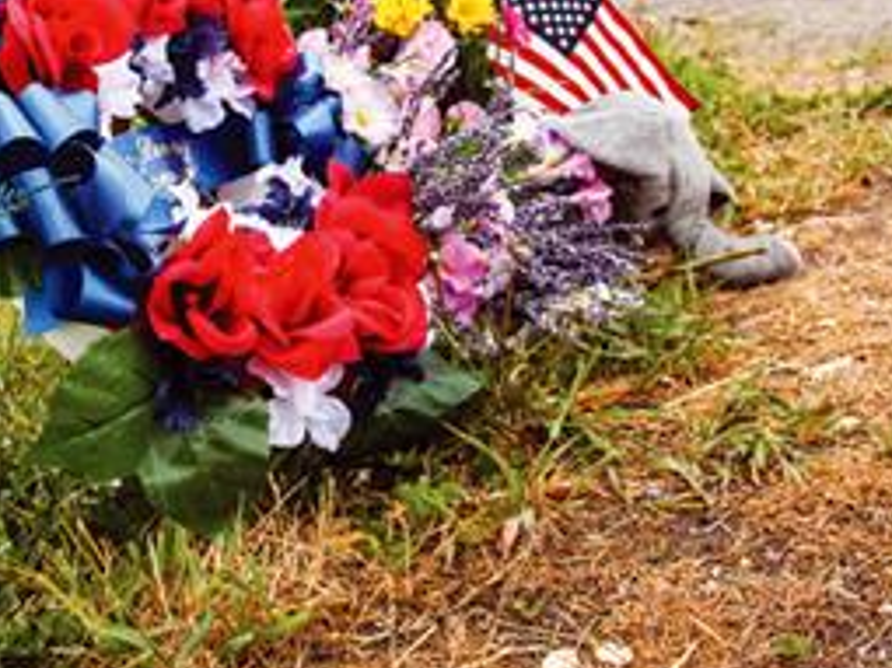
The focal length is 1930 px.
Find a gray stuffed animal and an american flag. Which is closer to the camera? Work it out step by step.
Gray stuffed animal: pixel (673, 187), depth ≈ 166.8 cm
American flag: pixel (571, 40), depth ≈ 188.4 cm
Compare the depths: 166.8 < 188.4
Closer to the camera: gray stuffed animal
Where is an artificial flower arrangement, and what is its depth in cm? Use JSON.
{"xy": [243, 180], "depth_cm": 144.0}
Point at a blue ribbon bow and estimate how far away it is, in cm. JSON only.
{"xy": [61, 204], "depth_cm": 124.2}
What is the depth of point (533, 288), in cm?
153.4
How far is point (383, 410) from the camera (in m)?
1.33
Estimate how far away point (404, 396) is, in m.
1.34
